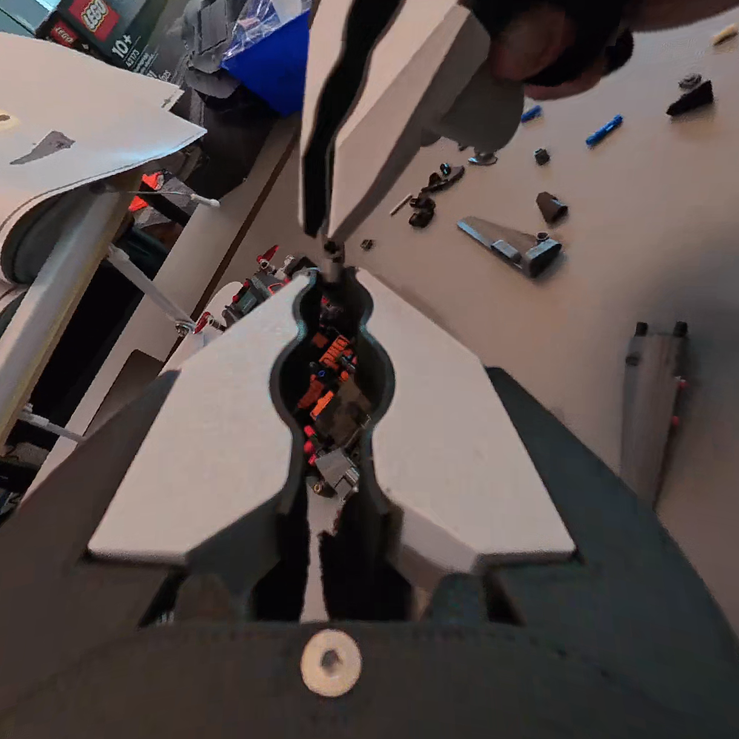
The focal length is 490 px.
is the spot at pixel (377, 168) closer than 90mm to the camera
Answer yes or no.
No.
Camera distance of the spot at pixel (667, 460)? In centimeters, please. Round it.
About 23cm.
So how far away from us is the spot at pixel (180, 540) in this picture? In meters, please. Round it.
About 0.07m.
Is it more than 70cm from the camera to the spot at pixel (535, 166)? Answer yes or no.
No.
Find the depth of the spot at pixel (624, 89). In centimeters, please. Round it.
About 32cm.
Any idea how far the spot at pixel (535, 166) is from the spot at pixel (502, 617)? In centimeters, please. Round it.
About 34cm.
